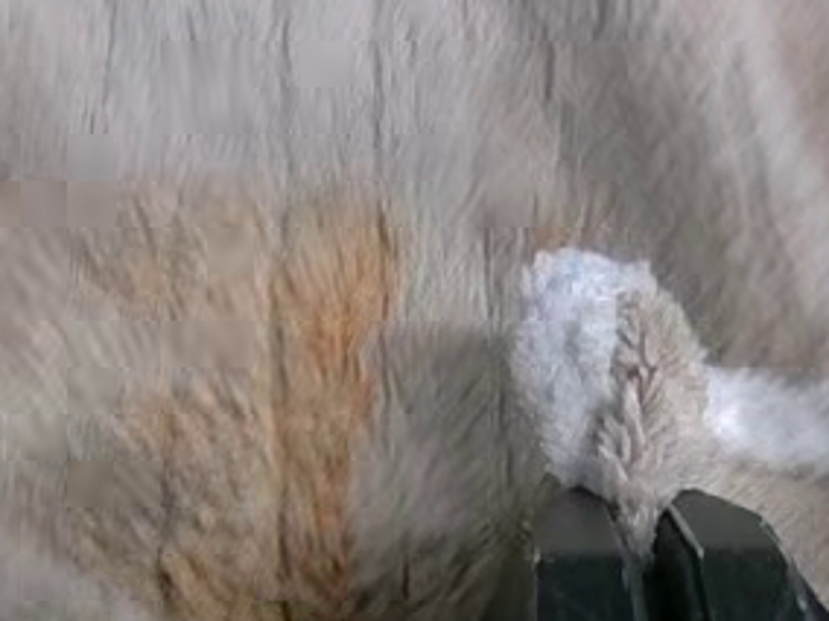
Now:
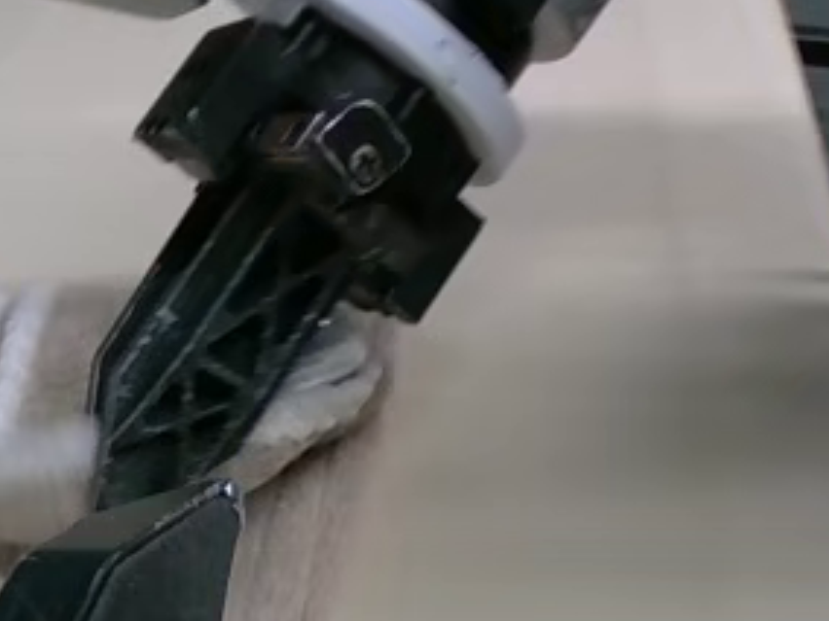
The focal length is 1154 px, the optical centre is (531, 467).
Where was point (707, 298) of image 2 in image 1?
out of view
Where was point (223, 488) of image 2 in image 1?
on the gripper
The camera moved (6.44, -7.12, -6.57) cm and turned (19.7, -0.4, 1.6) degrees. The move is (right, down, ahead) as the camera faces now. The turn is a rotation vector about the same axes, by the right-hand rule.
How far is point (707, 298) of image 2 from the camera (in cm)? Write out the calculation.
In image 1: out of view, so can't triangulate
Estimated depth ≈ 33.9 cm
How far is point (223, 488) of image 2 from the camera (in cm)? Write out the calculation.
In image 1: it moves with the camera, so can't triangulate
Estimated depth ≈ 9.9 cm
